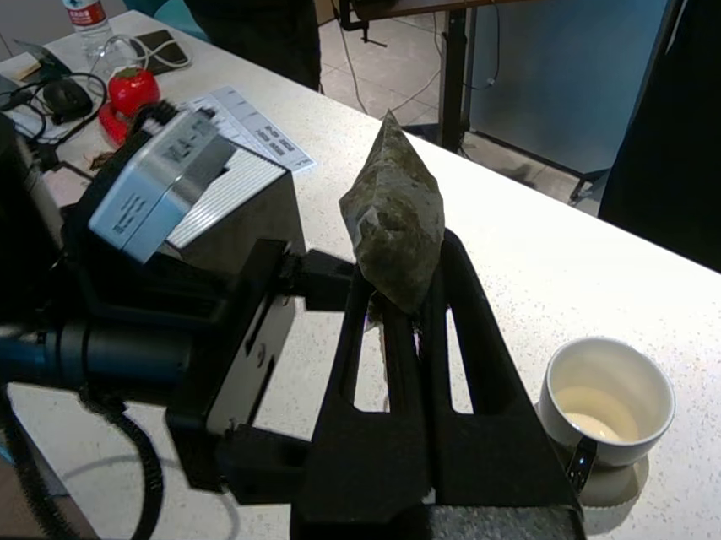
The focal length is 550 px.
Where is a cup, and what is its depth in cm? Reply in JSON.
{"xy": [605, 407], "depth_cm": 43.5}
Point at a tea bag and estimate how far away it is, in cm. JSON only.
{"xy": [392, 201], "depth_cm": 9.8}
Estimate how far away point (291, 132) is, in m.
0.841
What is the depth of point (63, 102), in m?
0.938
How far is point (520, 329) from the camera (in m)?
0.551
